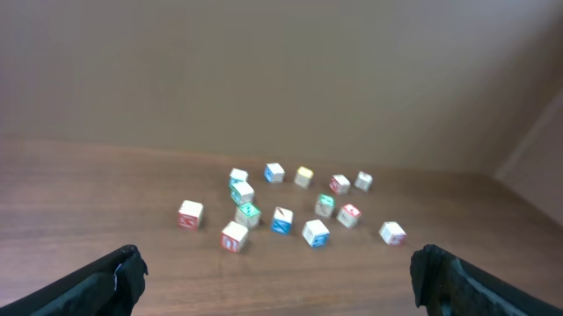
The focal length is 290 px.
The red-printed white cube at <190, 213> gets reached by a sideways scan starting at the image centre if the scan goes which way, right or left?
left
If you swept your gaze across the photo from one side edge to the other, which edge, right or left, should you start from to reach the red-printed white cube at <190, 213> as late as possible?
right
